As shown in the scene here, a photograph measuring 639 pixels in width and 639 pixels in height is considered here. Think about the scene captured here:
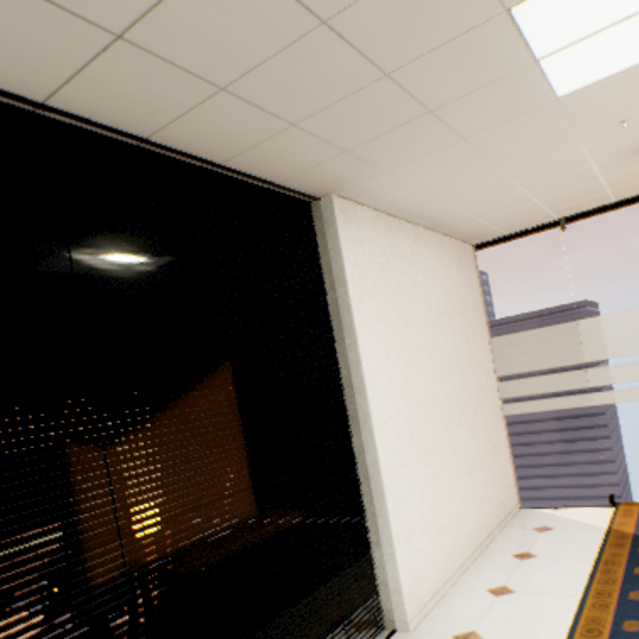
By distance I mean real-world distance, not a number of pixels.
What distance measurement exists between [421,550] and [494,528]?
5.63ft

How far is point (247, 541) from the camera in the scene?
2633 mm

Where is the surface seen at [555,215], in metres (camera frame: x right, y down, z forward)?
(2.33, -0.98, 5.70)

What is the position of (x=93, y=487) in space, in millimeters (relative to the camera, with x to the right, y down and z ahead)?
(-892, 669, 2018)

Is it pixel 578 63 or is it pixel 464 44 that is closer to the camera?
pixel 464 44

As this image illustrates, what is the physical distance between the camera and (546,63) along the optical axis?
2.70 meters

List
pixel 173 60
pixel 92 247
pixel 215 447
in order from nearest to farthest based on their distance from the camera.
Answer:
pixel 173 60 → pixel 92 247 → pixel 215 447

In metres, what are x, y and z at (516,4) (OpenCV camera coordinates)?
(0.72, -1.14, 2.23)

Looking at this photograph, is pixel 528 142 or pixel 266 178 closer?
pixel 266 178

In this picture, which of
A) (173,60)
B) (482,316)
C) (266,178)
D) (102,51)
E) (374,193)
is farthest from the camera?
(482,316)

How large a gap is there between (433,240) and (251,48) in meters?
3.46

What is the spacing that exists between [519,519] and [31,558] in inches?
199

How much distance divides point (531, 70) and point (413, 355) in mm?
2214

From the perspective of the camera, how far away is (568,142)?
377cm

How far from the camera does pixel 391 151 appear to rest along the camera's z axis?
3.32 metres

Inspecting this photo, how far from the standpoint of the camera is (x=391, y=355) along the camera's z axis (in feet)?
13.3

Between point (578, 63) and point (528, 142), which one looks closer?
point (578, 63)

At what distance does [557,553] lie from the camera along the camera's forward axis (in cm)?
443

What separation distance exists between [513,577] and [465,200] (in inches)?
119

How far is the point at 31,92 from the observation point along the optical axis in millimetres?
2102

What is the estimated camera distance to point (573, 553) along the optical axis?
14.4 feet

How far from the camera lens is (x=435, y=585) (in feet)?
12.7

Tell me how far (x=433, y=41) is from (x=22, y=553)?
97.5 inches
